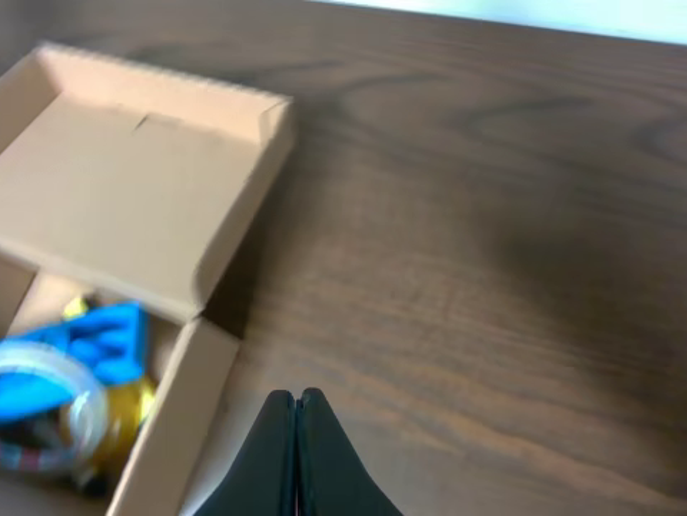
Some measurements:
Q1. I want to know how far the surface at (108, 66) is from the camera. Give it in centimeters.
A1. 30.1 cm

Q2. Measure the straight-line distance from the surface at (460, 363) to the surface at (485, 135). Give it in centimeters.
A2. 18.0 cm

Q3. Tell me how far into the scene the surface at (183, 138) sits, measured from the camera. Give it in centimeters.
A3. 30.9 cm

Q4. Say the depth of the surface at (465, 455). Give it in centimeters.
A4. 31.1 cm

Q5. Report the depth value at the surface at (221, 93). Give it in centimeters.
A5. 28.9 cm

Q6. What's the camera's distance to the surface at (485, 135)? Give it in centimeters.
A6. 38.1 cm

